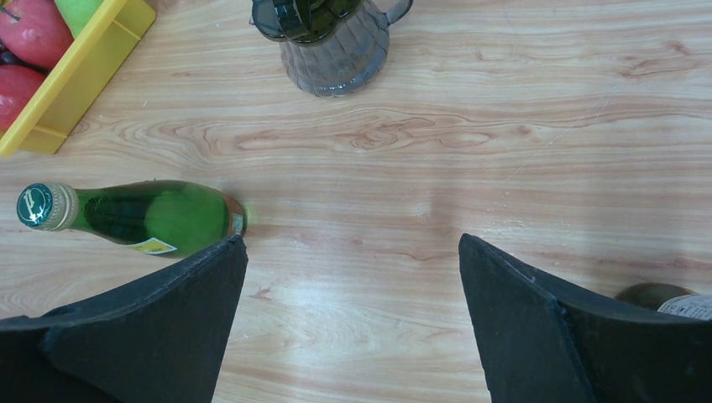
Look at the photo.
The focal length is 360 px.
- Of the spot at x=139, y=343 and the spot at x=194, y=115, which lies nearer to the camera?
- The spot at x=139, y=343 is in front.
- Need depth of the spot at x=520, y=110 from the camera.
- Looks like 32.7 cm.
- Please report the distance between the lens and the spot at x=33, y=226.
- It's roughly 19.8 cm from the lens.
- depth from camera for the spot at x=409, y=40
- Looks like 35.9 cm.
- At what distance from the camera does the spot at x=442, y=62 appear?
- 34.9 cm or so.
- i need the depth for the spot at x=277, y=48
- Looks like 39.2 cm.
